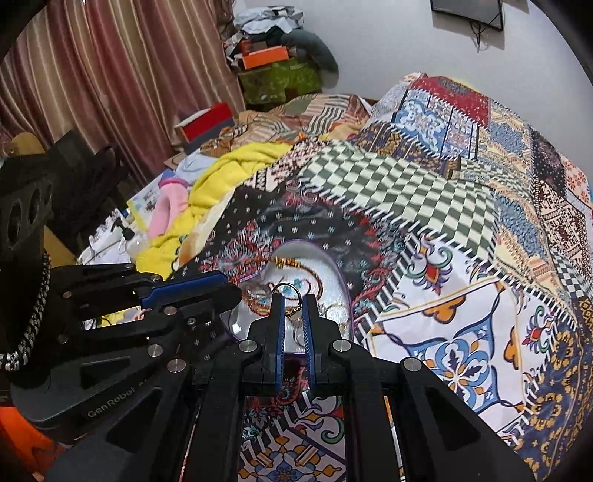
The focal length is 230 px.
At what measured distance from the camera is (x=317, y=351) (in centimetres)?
7.7

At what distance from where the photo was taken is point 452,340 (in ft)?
0.467

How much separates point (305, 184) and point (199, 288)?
0.183m

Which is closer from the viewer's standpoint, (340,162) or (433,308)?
(433,308)

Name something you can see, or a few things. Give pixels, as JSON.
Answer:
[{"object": "silver hoop", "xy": [288, 290]}, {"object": "small charm", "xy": [295, 313]}, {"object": "striped curtain", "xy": [122, 81]}]

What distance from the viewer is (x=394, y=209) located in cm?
21.6

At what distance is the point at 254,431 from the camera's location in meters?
0.125

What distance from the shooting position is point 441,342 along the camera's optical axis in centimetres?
14.6

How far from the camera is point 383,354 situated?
6.00 inches

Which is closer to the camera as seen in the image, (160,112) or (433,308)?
(433,308)

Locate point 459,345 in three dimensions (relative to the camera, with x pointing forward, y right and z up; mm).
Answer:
(138, 142, -83)

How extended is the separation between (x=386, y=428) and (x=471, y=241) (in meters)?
0.204

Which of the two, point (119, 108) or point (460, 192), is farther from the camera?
point (119, 108)

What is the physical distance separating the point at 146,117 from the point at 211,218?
1437 mm

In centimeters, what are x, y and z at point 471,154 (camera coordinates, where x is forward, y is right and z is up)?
(35.5, 40.2, 19.9)

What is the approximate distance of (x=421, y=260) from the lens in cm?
18.2

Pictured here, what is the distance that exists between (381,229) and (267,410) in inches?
7.53

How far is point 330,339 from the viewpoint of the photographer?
84 millimetres
